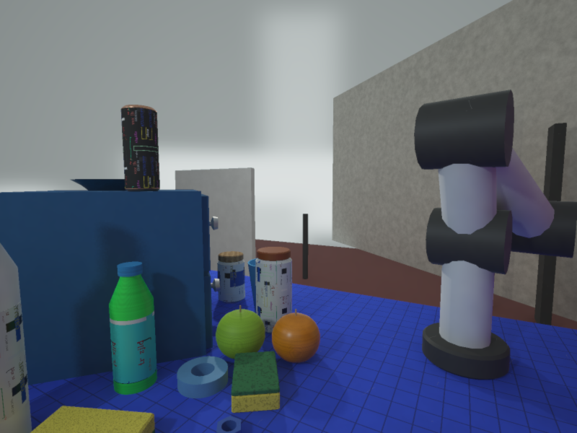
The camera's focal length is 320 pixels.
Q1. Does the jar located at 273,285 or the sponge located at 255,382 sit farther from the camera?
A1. The jar.

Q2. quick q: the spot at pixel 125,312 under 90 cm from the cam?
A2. Yep.

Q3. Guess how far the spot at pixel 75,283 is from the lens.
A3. ~44.4 cm.

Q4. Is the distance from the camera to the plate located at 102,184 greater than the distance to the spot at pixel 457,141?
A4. Yep.

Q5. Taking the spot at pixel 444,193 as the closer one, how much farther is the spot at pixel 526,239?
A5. ~7.5 cm.

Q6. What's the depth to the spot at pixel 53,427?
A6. ~32.6 cm.

